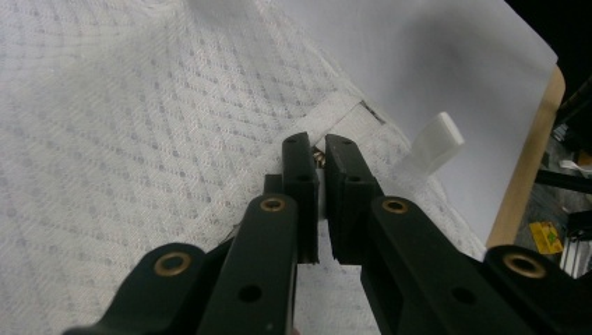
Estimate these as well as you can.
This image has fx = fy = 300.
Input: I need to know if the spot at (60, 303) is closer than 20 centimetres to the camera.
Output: Yes
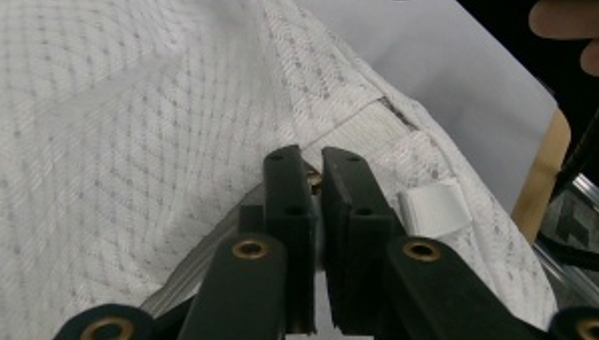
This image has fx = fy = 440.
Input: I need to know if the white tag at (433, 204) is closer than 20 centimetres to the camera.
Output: Yes
